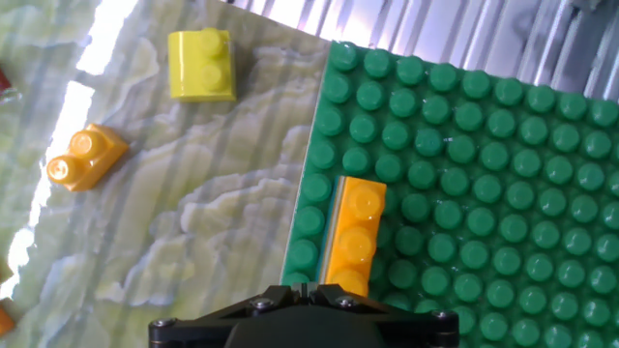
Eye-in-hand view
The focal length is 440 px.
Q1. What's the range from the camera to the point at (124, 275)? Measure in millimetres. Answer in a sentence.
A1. In this image, the depth of the point at (124, 275) is roughly 459 millimetres.

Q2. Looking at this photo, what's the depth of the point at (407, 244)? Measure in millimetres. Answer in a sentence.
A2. The picture puts the point at (407, 244) at a depth of 409 millimetres.

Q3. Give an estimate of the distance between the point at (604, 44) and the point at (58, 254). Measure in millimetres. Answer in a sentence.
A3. The distance from the point at (604, 44) to the point at (58, 254) is 630 millimetres.

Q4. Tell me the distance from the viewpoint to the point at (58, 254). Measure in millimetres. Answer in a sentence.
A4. The picture puts the point at (58, 254) at a depth of 456 millimetres.

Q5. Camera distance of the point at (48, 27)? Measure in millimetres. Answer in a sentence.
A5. From the look of it, the point at (48, 27) is 455 millimetres from the camera.

